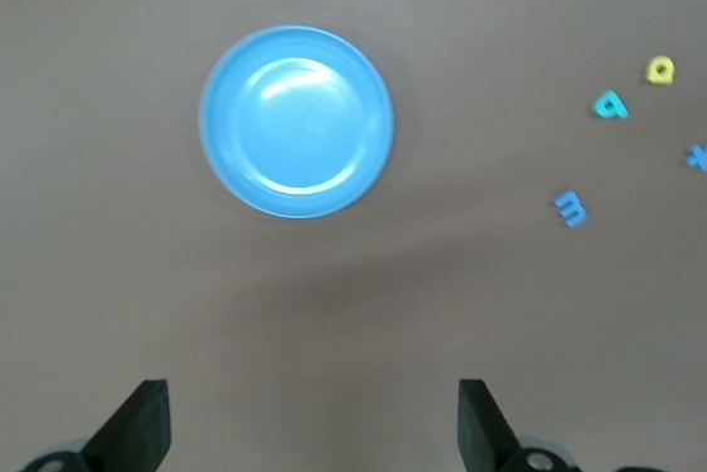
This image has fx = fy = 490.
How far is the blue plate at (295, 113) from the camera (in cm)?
50.5
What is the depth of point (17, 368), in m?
0.590
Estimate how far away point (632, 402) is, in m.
0.595
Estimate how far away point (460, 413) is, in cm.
15.1
